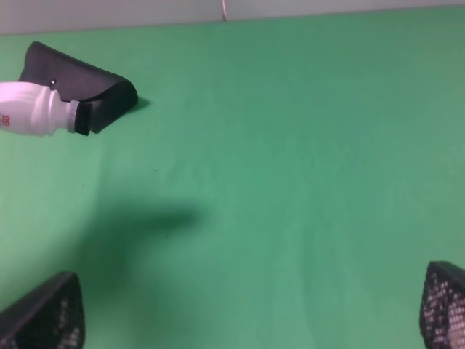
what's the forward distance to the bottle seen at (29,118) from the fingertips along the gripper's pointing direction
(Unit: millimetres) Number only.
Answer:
226
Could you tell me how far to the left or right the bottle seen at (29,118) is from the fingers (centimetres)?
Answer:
left by 15.5
